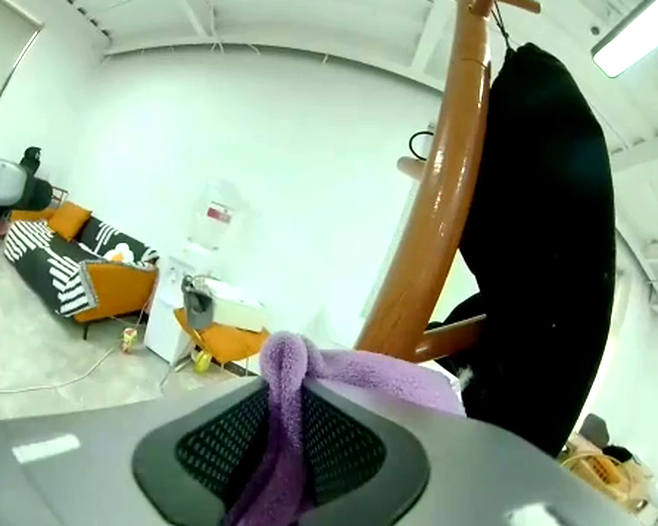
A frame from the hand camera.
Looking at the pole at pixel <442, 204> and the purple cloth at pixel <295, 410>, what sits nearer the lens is the purple cloth.
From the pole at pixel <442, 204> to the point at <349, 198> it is five feet.
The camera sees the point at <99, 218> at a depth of five feet.
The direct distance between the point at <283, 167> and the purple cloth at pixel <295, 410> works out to five feet.
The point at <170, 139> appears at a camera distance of five feet.
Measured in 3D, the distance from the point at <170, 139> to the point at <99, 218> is three feet.
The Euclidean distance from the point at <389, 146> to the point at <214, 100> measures five feet.
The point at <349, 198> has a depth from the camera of five feet.
